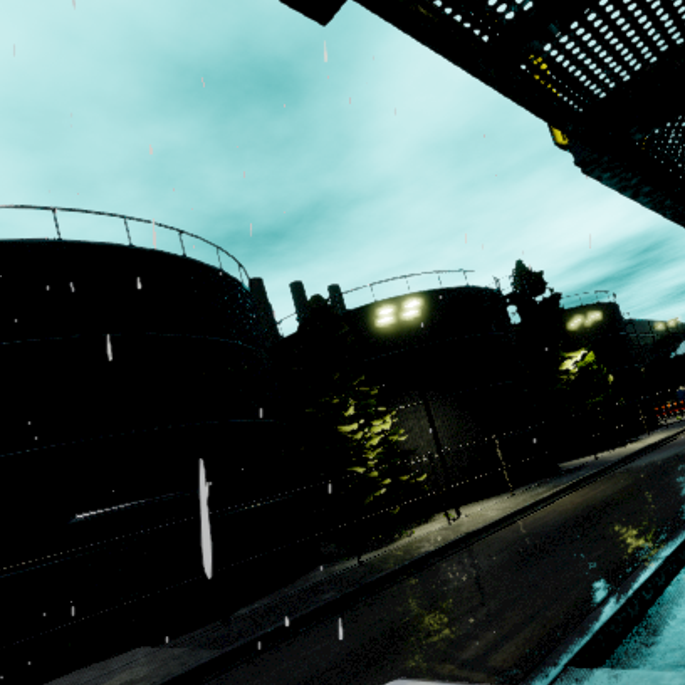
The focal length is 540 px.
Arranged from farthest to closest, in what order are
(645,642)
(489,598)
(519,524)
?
(519,524)
(489,598)
(645,642)

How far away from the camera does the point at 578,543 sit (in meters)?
12.1

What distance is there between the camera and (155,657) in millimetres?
12099

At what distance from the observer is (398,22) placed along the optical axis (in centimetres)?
302

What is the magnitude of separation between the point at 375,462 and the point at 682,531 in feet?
56.2

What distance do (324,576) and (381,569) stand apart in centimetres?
210

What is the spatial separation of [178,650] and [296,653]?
383 centimetres

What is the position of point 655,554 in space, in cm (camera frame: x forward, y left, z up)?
(840, -542, -369)

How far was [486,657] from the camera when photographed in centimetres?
696

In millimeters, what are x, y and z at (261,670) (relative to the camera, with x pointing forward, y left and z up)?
(9491, 1513, -6235)

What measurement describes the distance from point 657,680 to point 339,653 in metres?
6.00

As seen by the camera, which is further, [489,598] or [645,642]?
[489,598]

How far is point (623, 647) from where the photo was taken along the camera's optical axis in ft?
21.0

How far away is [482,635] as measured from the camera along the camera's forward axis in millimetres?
7849

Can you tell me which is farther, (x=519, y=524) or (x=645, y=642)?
(x=519, y=524)

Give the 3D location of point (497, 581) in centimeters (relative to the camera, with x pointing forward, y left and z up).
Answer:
(1077, -339, -524)

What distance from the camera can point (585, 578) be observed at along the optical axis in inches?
362

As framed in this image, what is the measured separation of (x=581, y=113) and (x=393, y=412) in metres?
23.8

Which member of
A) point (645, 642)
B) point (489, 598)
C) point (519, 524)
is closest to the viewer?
point (645, 642)

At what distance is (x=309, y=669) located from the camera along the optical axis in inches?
344

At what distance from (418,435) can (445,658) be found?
71.1 ft

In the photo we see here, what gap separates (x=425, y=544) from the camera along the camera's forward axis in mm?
18847
